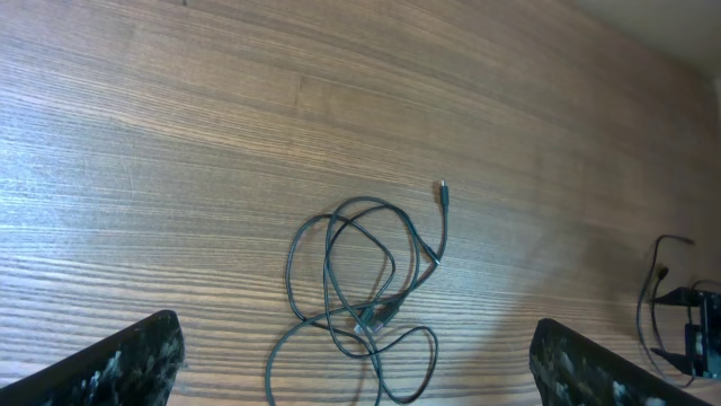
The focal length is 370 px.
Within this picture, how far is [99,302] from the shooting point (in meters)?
0.302

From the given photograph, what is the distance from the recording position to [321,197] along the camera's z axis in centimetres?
39.7

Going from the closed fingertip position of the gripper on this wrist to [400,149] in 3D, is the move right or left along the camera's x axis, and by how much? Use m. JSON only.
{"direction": "right", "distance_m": 0.049}

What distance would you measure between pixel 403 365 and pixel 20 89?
1.459ft

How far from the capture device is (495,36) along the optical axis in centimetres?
54.5

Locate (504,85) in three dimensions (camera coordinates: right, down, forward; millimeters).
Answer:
(211, -176, 538)

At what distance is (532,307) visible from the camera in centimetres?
50.3

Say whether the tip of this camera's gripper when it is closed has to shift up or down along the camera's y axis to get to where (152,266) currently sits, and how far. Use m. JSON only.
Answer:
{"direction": "down", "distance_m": 0.022}

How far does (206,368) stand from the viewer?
0.329m

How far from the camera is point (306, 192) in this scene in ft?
1.282

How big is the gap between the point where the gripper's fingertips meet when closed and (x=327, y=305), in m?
0.298

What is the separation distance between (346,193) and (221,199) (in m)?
0.132

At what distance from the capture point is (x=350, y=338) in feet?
1.278

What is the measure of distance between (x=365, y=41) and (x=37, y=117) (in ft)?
1.106

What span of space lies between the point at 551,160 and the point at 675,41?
1.454 feet

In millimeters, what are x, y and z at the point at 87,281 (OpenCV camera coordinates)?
(-228, 64, 301)

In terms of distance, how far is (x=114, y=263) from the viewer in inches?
12.21

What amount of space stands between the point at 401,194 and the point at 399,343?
17.1 cm

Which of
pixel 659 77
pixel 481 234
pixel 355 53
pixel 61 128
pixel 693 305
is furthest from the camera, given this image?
pixel 659 77

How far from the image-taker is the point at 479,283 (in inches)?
18.52

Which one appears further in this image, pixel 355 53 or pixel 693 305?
pixel 693 305

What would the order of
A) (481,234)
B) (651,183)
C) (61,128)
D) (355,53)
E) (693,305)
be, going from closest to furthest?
(61,128)
(355,53)
(481,234)
(693,305)
(651,183)

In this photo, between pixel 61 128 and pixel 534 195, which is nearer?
pixel 61 128

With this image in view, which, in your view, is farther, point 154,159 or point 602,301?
point 602,301

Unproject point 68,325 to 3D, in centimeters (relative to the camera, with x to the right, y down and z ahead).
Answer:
(-23.7, 9.8, 29.2)

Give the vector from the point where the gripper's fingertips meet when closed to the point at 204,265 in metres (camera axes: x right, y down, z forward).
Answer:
(-0.145, 0.024, 0.244)

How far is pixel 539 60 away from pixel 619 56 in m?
0.226
